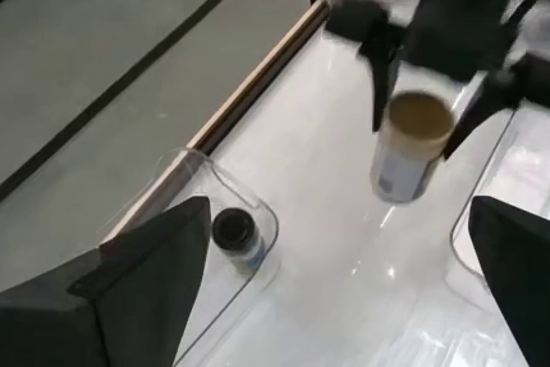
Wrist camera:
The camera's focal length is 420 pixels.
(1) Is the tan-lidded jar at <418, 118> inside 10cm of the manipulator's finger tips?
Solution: no
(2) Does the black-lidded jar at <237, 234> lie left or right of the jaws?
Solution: left
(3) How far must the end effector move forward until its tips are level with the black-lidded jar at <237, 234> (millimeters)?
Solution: 253
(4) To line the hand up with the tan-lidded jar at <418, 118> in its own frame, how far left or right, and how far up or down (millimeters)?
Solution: right: 81; down: 41
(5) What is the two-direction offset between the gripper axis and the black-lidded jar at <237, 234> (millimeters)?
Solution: left: 77; down: 169
